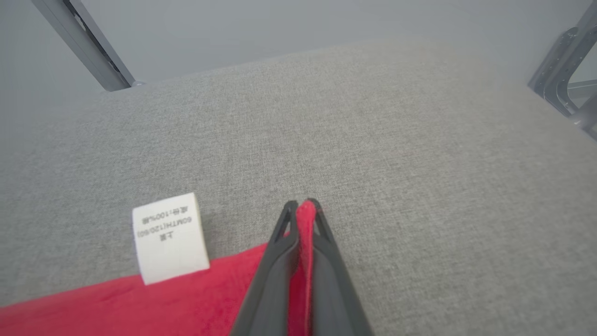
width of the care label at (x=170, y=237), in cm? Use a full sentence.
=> The estimated width of the care label at (x=170, y=237) is 2.5 cm.
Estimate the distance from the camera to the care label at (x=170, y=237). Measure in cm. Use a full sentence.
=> The z-distance from the camera to the care label at (x=170, y=237) is 8.9 cm.
